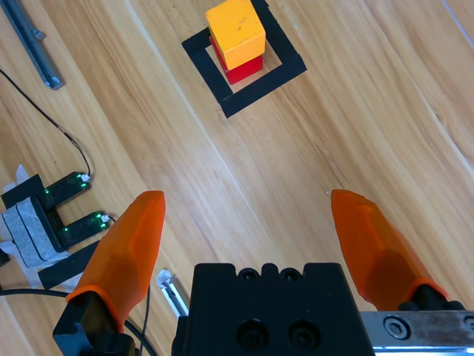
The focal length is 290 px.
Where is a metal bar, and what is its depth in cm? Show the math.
Location: (30, 41)
Endpoints: (24, 47), (44, 36)
Apparent span = sqrt((44 - 24)**2 + (47 - 36)**2) = 23 px
Actual span ~ 2.7 cm
Distance from the camera = focal length * actual span / apparent span = 290 * 2.7 / 23 = 34.0 cm
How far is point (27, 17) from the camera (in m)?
0.347
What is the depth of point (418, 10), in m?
0.304
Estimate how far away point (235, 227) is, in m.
0.325
